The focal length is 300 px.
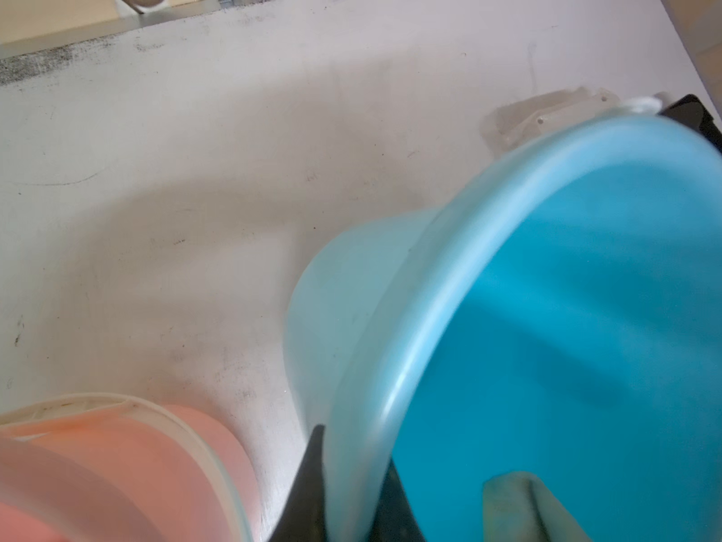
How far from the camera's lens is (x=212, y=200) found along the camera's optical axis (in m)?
0.30

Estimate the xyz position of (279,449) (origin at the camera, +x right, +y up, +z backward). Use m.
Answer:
(-0.075, -0.151, -0.271)

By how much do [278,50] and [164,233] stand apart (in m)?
0.23

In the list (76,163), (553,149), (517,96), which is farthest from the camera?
(517,96)

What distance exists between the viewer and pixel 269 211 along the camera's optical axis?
0.997ft

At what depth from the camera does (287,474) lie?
0.27m

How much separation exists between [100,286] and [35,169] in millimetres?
133

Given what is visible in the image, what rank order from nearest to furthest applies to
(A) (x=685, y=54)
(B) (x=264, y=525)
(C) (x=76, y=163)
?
(B) (x=264, y=525), (C) (x=76, y=163), (A) (x=685, y=54)

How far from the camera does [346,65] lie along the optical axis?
0.34 metres

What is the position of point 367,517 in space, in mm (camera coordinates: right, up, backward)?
(1, -48, -63)

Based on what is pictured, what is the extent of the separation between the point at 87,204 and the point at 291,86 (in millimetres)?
236

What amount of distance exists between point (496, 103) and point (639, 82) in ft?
0.59

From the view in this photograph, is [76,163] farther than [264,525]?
Yes

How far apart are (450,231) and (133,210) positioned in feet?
1.10

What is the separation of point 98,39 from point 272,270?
0.999 ft

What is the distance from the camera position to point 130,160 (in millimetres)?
296

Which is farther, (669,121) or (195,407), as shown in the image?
(195,407)

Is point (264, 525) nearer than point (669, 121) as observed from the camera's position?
No

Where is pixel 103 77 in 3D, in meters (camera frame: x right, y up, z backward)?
(-0.273, 0.192, -0.305)

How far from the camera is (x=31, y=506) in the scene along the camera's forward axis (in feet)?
0.31

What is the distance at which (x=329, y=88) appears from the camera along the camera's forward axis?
1.086 ft

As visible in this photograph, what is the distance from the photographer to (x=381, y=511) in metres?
0.06

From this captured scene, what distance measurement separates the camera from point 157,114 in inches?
12.04
